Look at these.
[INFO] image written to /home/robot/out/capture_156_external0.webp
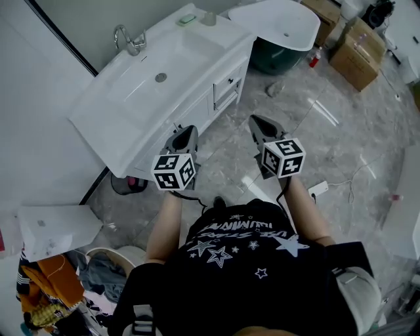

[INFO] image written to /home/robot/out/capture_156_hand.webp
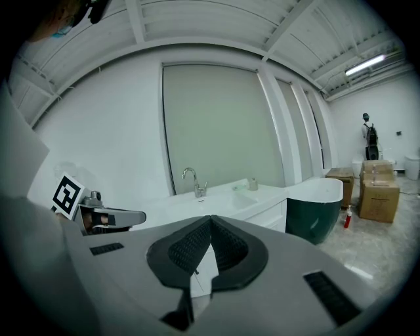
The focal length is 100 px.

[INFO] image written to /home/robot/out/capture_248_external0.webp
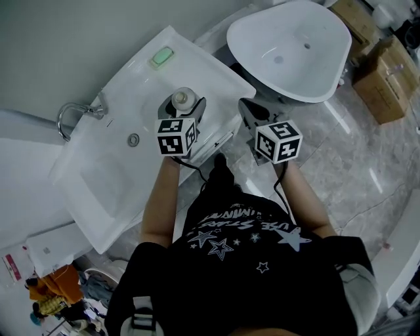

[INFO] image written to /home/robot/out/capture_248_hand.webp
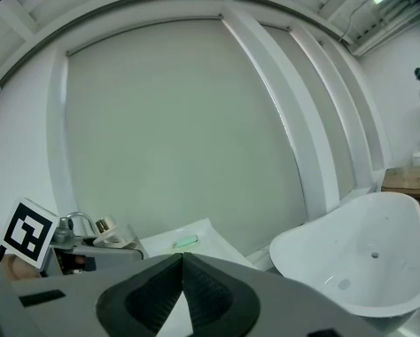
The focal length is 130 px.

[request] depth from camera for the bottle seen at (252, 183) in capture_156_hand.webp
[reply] 77 cm.
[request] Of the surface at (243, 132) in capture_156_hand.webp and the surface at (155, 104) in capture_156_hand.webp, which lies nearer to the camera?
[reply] The surface at (155, 104) in capture_156_hand.webp.
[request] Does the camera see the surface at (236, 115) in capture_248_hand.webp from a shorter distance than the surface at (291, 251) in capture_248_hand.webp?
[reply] No.
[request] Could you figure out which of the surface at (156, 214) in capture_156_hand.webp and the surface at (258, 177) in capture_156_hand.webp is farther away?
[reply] The surface at (258, 177) in capture_156_hand.webp.
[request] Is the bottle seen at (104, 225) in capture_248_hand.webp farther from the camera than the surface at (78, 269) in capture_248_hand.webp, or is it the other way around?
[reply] The bottle seen at (104, 225) in capture_248_hand.webp.
